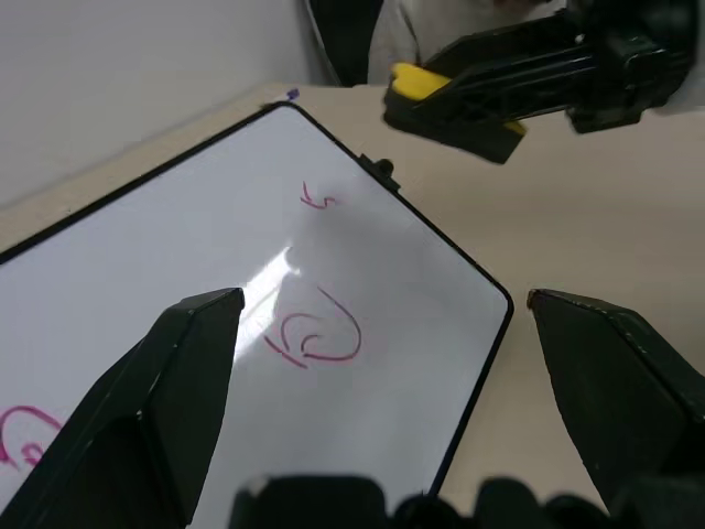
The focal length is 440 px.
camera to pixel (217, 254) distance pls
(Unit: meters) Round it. About 0.20 meters
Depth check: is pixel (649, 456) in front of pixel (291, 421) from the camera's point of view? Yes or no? Yes
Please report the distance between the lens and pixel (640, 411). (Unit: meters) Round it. About 0.07 meters
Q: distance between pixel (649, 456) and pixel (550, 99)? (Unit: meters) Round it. About 0.14 meters
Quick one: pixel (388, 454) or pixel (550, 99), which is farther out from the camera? Pixel (388, 454)
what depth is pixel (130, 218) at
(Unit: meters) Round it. About 0.19 meters
